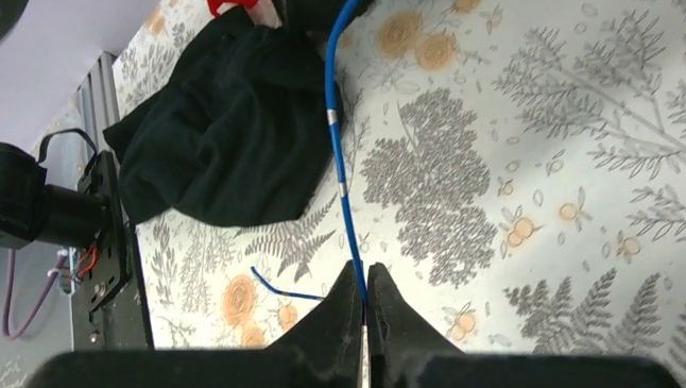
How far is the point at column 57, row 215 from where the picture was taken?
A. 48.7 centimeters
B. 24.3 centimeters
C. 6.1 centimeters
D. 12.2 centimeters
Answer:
A. 48.7 centimeters
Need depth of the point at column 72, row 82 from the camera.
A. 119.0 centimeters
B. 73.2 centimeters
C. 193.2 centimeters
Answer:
B. 73.2 centimeters
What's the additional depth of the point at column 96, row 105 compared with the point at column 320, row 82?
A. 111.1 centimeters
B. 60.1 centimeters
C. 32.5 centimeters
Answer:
C. 32.5 centimeters
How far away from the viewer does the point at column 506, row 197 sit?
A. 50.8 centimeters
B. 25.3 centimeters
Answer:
B. 25.3 centimeters
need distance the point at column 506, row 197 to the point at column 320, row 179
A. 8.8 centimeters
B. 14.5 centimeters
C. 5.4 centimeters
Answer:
B. 14.5 centimeters
